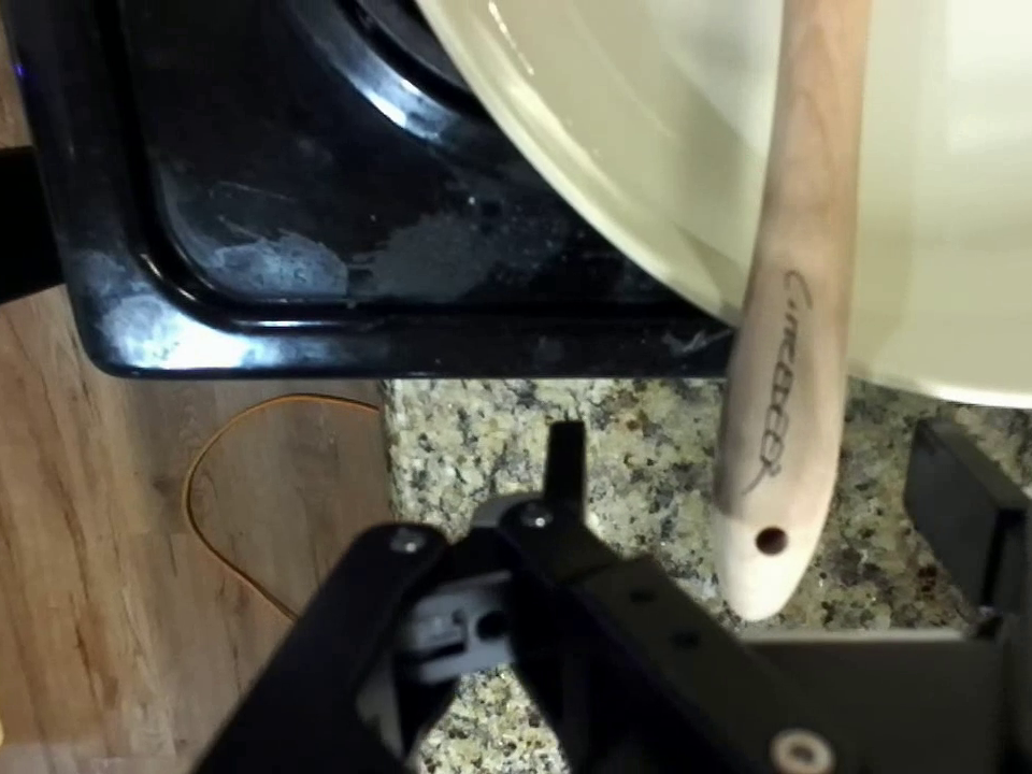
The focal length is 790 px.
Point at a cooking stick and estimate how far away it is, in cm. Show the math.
Location: (786, 369)
Edges: (745, 302), (849, 314)
Size in the image = sqrt((849 - 745)**2 + (314 - 302)**2) = 105 px
Physical size ~ 1.9 cm
Depth = focal length * physical size / size in the image = 790 * 1.9 / 105 = 14.3 cm
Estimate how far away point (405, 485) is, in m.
0.309
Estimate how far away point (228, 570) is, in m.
1.335
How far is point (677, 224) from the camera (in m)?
0.166
